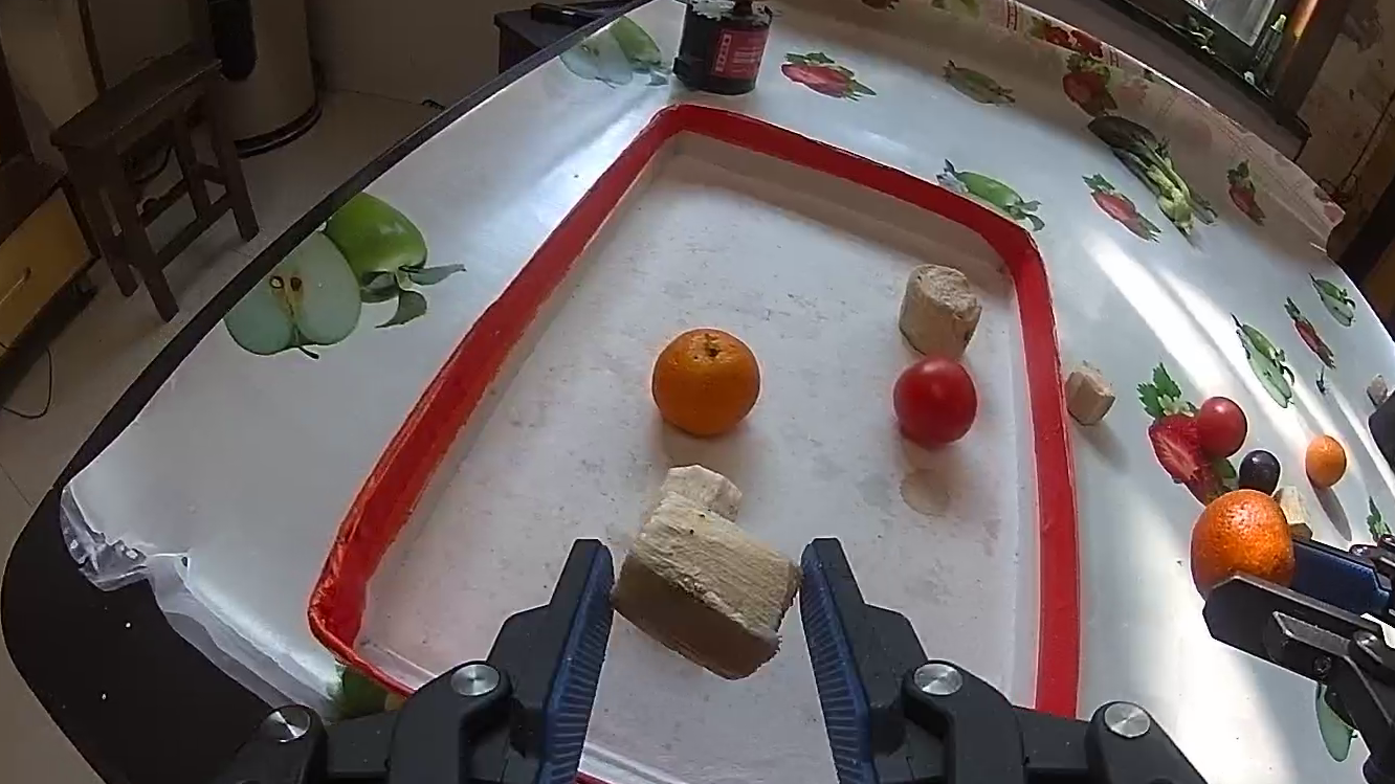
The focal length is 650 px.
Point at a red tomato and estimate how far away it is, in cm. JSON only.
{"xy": [936, 400], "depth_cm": 21.9}
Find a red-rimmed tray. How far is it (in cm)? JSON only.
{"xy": [477, 367], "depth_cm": 19.5}
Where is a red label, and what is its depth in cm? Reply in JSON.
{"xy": [738, 50], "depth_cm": 37.9}
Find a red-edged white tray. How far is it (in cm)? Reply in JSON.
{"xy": [535, 443], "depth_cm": 20.6}
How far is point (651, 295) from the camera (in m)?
0.259
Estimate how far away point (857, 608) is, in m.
0.097
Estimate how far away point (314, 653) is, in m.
0.145
